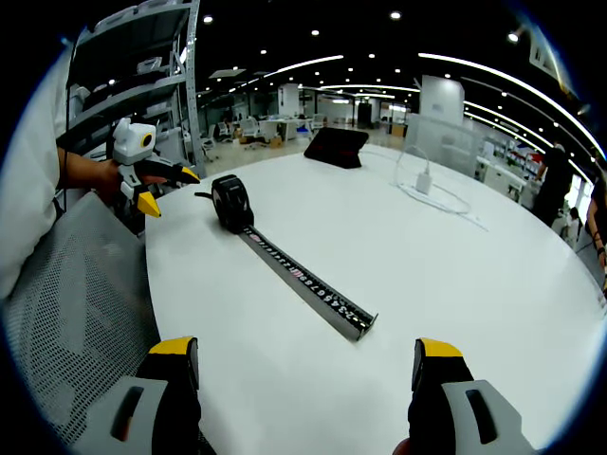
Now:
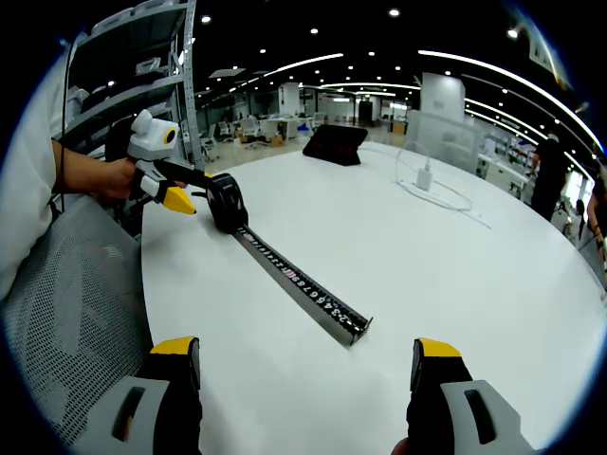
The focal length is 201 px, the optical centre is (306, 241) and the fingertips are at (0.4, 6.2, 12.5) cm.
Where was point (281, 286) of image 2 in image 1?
[289, 285]
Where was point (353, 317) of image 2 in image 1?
[358, 313]
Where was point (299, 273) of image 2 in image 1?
[306, 272]
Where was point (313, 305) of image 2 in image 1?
[321, 303]
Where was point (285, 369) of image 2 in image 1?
[284, 368]
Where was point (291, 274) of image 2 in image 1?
[299, 273]
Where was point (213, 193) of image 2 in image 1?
[220, 194]
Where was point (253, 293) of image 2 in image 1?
[257, 292]
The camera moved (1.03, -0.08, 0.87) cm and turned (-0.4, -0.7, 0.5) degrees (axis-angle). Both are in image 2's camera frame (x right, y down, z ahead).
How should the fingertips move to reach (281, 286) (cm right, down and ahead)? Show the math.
Match in image 1: (289, 285)
Lens distortion: small
With the camera's turn undone = (289, 285) rotated by (0.4, 0.7, -0.5) degrees = (292, 284)
Disparity in x = 292 - 281 = 11 px
Pixels from centre = 292 - 306 = -14 px
Depth = (focal length × move right - pixels from centre × move ahead) / disparity = (201 × 1.03 - (-14) × 0.87) / 11 = (207.03 - (-12.18)) / 11 = 219.21 / 11 = 19.9 cm
Right of the camera ≈ -2.6 cm
Down from the camera ≈ 4.6 cm
Offset = (right, down, depth) - fingertips = (-2.6, 4.6, 19.9) - (0.4, 6.2, 12.5) = (-3.0, -1.6, 7.4) cm
If I closed now, would that point be between the fingertips? no
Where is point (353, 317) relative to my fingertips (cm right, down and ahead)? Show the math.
Match in image 1: (358, 313)
Lens distortion: small
With the camera's turn undone = (358, 313) rotated by (0.4, 0.7, -0.5) degrees = (361, 311)
Disparity in x = 361 - 353 = 8 px, too small to triangulate
Depth ≈ 16.6 cm
Right of the camera ≈ 4.1 cm
Down from the camera ≈ 6.7 cm
Offset = (right, down, depth) - fingertips = (4.1, 6.7, 16.6) - (0.4, 6.2, 12.5) = (3.7, 0.5, 4.1) cm
If I closed now, would that point be between the fingertips? no
